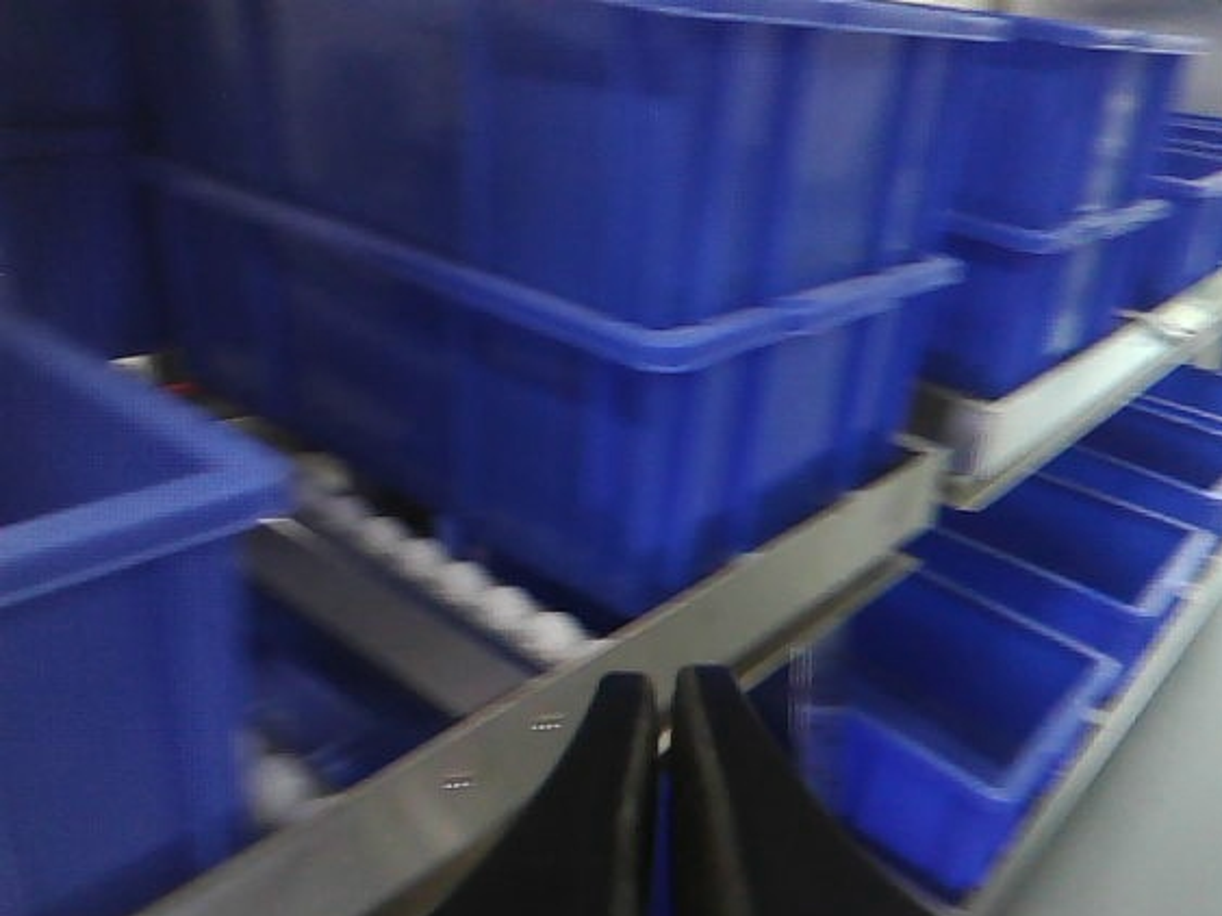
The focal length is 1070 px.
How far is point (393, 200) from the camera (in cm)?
61.0
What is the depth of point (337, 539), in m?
0.681
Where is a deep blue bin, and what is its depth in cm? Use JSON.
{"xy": [611, 454], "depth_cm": 58.6}
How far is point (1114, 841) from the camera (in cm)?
155.3
